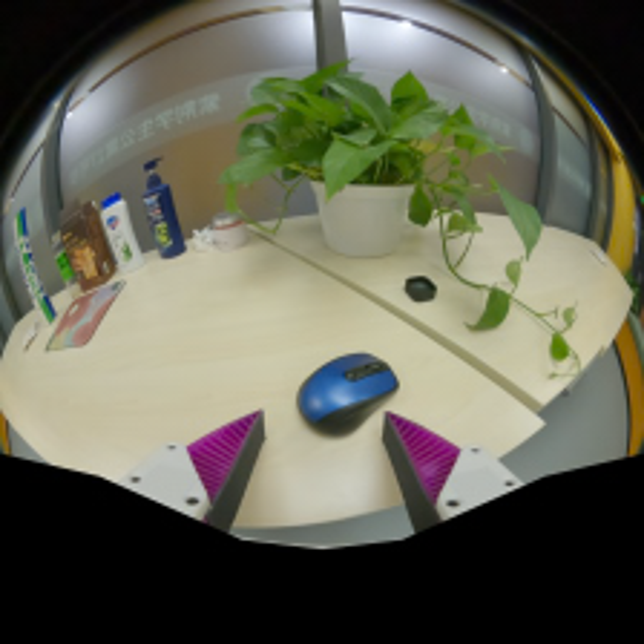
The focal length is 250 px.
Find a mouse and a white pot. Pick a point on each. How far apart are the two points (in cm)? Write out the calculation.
Mouse: pixel (346, 389), depth ≈ 19.4 cm
White pot: pixel (357, 219), depth ≈ 36.3 cm
Offset across the image ≈ 21.3 cm
Depth offset = 36.3 - 19.4 = 16.9 cm
Distance = sqrt(offset across the image^2 + depth offset^2) = sqrt(21.3^2 + 16.9^2) = 27.2 cm
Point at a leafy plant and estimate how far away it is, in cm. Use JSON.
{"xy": [332, 125], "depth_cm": 26.8}
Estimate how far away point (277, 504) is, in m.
0.154
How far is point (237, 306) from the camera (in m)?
0.339
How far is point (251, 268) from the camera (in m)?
0.414
